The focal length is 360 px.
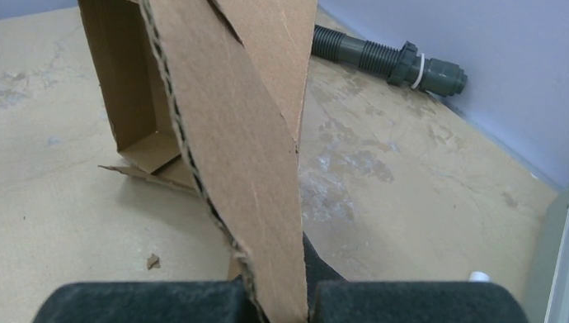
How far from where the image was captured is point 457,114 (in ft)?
1.854

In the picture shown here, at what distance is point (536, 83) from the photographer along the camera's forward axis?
0.466 meters

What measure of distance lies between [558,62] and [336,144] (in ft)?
0.975

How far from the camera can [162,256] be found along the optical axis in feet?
1.191

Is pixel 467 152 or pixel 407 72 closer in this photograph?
pixel 467 152

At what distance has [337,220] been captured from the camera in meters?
0.405

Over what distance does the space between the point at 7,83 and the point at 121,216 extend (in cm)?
30.3

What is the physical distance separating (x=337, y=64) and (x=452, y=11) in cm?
19.0

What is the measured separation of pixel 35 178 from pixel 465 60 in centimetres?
60.3

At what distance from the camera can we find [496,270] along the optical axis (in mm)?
377

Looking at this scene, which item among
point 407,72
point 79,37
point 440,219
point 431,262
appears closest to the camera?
point 431,262

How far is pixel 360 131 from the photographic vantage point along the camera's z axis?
50.2 cm

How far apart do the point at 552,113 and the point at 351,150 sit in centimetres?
27.1

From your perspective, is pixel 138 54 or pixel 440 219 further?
pixel 440 219

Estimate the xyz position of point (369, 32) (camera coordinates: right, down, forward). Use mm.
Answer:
(162, -247, 683)

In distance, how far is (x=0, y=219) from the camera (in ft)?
1.240

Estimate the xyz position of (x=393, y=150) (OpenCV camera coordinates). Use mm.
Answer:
(149, -15, 483)

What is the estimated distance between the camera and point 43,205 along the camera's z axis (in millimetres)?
392

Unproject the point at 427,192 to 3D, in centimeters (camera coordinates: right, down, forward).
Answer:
(17.9, 3.8, 44.1)

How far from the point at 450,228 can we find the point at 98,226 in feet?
1.276

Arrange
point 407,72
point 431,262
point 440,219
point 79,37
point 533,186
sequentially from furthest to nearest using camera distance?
point 79,37, point 407,72, point 533,186, point 440,219, point 431,262

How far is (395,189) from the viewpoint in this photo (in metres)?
0.440

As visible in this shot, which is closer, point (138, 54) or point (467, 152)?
point (138, 54)
